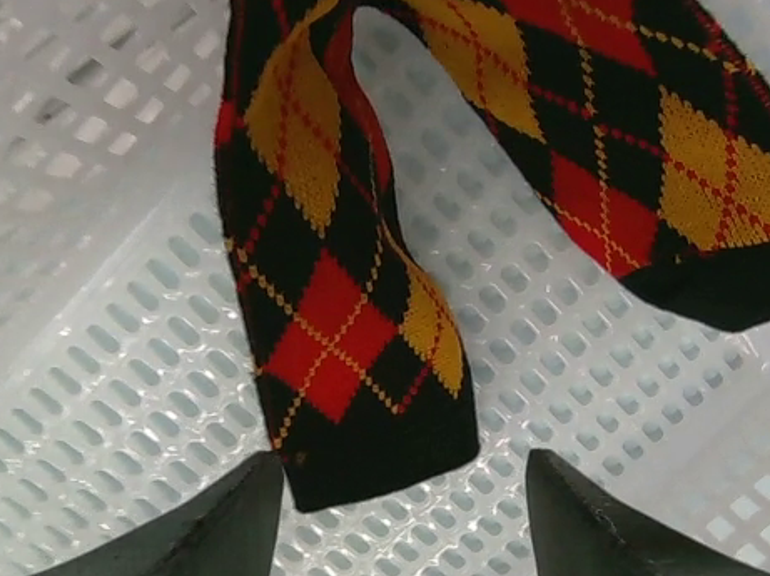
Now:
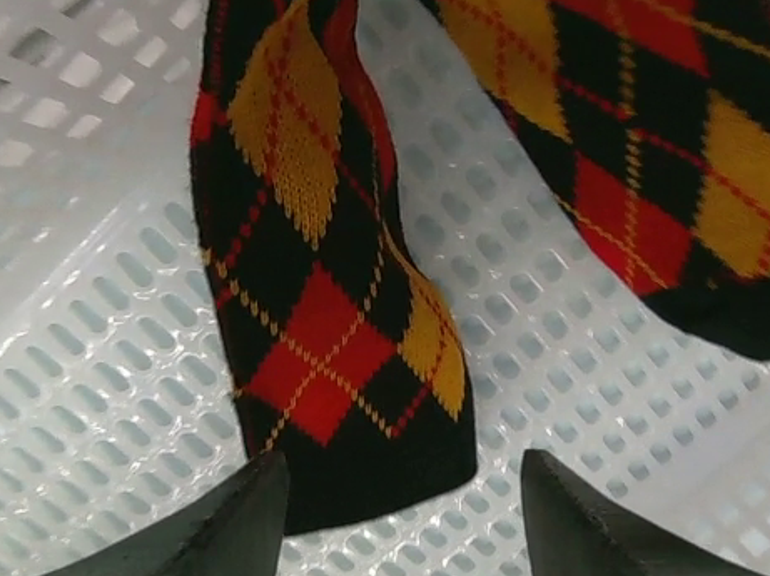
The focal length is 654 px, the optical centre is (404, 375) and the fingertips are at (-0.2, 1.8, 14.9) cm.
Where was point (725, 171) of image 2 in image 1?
[680, 157]
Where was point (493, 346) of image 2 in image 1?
[488, 333]
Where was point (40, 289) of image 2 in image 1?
[80, 293]
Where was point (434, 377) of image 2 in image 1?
[433, 357]
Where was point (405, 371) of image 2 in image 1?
[406, 351]
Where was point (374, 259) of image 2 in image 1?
[374, 247]
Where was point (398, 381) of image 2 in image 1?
[401, 360]
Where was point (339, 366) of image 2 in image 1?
[347, 346]
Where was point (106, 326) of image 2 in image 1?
[139, 326]
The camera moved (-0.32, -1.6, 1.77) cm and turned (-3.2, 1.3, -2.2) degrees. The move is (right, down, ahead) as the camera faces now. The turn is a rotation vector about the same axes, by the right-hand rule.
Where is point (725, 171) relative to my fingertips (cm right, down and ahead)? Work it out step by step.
Same point in image 1: (680, 157)
Lens distortion: small
Without the rotation = (680, 157) rotated by (3.2, -1.3, 2.2) degrees = (677, 129)
Disparity in x = 677 − 725 = -48 px
Pixels from centre = 677 − 404 = 273 px
Depth = (focal length × move right − pixels from centre × move ahead) ÷ disparity = (654 × (-0.32) − 273 × 1.77) ÷ (-48) = (-209.28 − 483.21) ÷ (-48) = -692.49 ÷ (-48) = 14.4 cm
Right of the camera = (x − centre x) × depth ÷ focal length = (725 − 404) × 14.4 ÷ 654 = 7.1 cm
Down from the camera = (y − centre y) × depth ÷ focal length = (171 − 375) × 14.4 ÷ 654 = -4.5 cm
Offset = (right, down, depth) − fingertips = (7.1, -4.5, 14.4) − (-0.2, 1.8, 14.9) = (7.3, -6.3, -0.5) cm
Between the fingers? no
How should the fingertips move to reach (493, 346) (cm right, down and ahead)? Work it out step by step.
Same point in image 1: (488, 333)
Lens distortion: small
Without the rotation = (488, 333) rotated by (3.2, -1.3, 2.2) degrees = (476, 299)
Disparity in y = 299 − 346 = -47 px
Pixels from centre = 299 − 375 = -76 px
Depth = (focal length × move down − pixels from centre × move ahead) ÷ disparity = (654 × (-1.6) − (-76) × 1.77) ÷ (-47) = (-1046.4 − (-134.52)) ÷ (-47) = -911.88 ÷ (-47) = 19.4 cm
Right of the camera = (x − centre x) × depth ÷ focal length = (493 − 404) × 19.4 ÷ 654 = 2.6 cm
Down from the camera = (y − centre y) × depth ÷ focal length = (346 − 375) × 19.4 ÷ 654 = -0.9 cm
Offset = (right, down, depth) − fingertips = (2.6, -0.9, 19.4) − (-0.2, 1.8, 14.9) = (2.8, -2.7, 4.5) cm
Between the fingers? no
